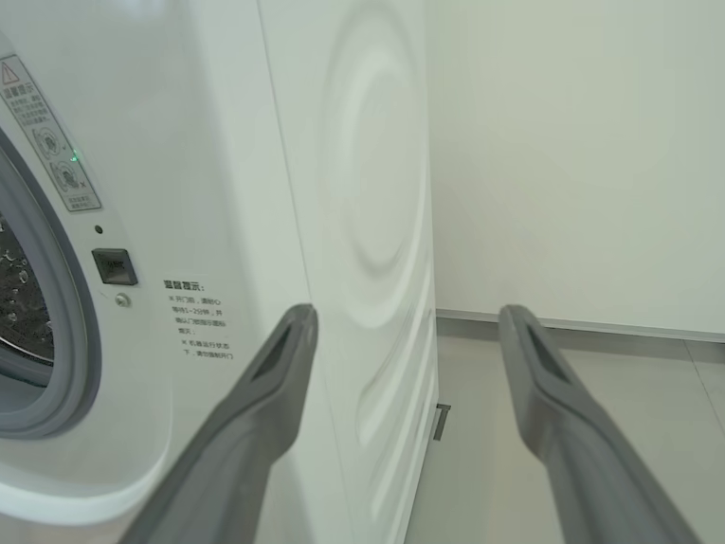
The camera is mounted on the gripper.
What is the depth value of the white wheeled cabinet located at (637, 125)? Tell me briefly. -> Somewhere near 27.5 in.
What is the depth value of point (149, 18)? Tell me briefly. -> Somewhere near 7.3 in.
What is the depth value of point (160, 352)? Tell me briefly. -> Somewhere near 10.2 in.
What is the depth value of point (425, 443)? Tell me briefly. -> Somewhere near 27.3 in.
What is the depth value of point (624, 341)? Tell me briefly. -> Somewhere near 36.4 in.
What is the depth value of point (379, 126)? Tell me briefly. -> Somewhere near 16.3 in.
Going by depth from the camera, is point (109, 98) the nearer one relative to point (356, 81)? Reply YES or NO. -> YES
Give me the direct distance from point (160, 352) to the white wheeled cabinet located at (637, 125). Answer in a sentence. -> The distance is about 29.3 in.
